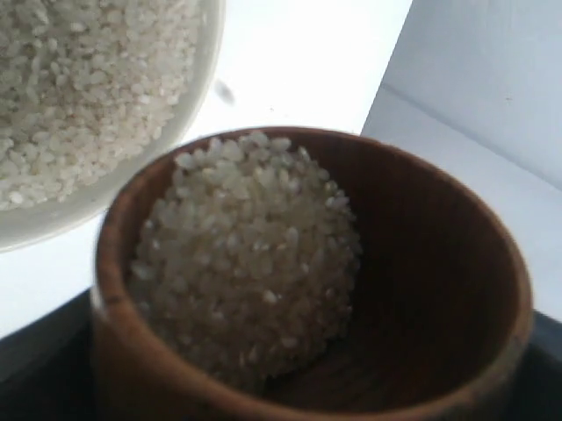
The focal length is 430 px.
Question: Less than 6 centimeters between the lens and the wooden cup at (421, 273)?
Answer: no

Question: Point (337, 17) or point (138, 136): which one is farther away from the camera? Use a full sentence.
Answer: Ranking point (337, 17) and point (138, 136) by depth, the farther comes out as point (337, 17).

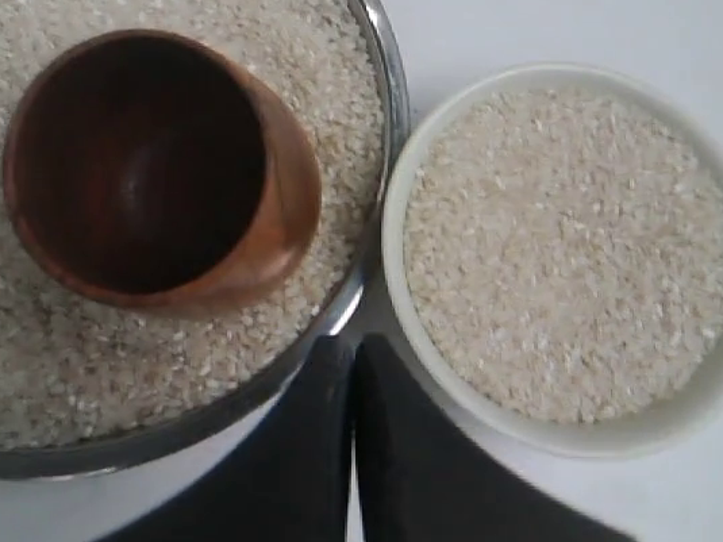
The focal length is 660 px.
Question: Less than 28 centimeters between the lens and the white bowl at (395, 211)?
Answer: yes

Question: Point (446, 114) or point (652, 81): which one is farther away from the camera? Use a full sentence.
Answer: Ranking point (446, 114) and point (652, 81) by depth, the farther comes out as point (652, 81).

